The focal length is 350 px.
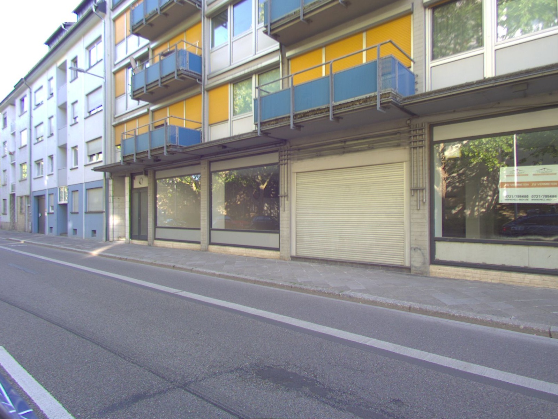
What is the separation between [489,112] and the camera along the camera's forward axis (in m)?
7.25

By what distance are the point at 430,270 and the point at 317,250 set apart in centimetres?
310

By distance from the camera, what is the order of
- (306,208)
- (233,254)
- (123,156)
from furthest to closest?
(123,156), (233,254), (306,208)

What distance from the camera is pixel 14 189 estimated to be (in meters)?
32.6

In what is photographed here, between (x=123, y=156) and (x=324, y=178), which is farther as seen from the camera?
(x=123, y=156)

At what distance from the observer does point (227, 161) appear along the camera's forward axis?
1241cm

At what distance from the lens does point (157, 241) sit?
50.8 feet

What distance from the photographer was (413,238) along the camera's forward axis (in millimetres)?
8080

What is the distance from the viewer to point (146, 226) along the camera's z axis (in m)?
16.2

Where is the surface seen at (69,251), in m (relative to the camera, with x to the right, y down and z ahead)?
(-9.70, 1.88, 15.97)

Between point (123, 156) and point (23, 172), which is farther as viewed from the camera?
point (23, 172)

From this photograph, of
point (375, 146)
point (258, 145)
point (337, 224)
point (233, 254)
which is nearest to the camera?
point (375, 146)

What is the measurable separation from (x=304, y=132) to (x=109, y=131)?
13485mm

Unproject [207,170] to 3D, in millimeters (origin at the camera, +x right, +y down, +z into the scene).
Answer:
(-2701, -1437, 13090)

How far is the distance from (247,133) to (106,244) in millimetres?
10417

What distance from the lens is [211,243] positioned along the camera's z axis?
13000 millimetres

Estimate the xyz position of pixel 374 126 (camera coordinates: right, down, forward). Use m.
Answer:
(2.38, -2.00, 8.67)

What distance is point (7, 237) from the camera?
27.5 meters

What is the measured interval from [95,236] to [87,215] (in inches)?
60.3

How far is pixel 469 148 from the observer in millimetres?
8694

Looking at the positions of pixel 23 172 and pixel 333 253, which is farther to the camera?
pixel 23 172

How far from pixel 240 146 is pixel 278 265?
4.07 metres

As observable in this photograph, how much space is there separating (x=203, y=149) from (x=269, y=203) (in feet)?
33.4
